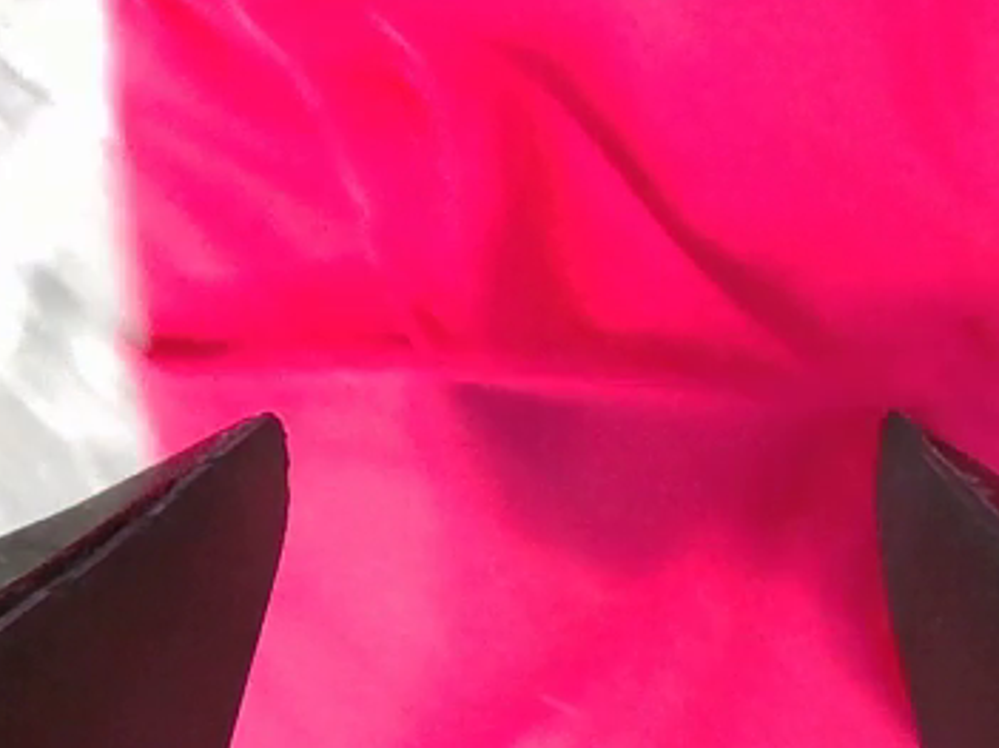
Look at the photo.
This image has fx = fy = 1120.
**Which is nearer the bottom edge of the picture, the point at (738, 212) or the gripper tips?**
the gripper tips

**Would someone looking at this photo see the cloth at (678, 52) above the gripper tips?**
yep

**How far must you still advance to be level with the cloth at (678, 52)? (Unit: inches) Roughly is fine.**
3

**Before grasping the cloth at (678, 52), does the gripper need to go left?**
nope

